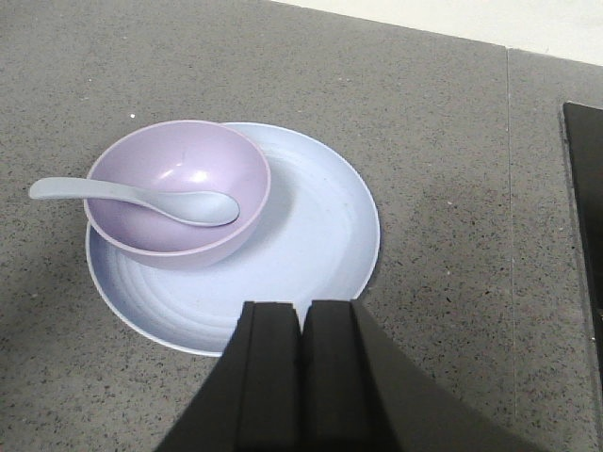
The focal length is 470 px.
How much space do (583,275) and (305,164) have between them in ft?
0.826

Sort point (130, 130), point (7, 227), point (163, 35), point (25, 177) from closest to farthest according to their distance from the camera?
point (7, 227)
point (25, 177)
point (130, 130)
point (163, 35)

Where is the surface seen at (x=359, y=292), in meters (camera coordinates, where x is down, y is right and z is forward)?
(0.057, 0.041, 0.333)

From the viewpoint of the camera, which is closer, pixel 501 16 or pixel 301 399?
pixel 301 399

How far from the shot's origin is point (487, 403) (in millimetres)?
319

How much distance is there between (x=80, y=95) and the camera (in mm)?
492

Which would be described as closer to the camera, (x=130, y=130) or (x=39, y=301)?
(x=39, y=301)

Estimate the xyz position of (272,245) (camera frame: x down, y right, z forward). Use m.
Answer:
(0.027, -0.024, 0.378)

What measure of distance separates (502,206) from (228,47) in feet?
1.185

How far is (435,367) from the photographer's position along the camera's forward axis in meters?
0.331

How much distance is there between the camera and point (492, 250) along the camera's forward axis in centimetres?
39.9

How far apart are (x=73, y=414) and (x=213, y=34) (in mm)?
452

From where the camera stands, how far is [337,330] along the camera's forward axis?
4.03 inches

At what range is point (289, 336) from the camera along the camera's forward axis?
0.097 metres

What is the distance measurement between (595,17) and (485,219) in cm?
32.8

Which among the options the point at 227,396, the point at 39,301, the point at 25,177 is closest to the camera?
the point at 227,396

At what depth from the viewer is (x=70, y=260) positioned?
36.7 cm

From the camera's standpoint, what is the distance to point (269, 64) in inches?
21.66

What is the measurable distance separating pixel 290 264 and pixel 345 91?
0.798 ft

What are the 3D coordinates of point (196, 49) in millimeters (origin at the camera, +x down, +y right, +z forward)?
(-194, -126, 559)

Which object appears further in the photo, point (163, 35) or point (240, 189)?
point (163, 35)

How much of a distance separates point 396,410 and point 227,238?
0.249 m

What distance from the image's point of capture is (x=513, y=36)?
0.595 meters
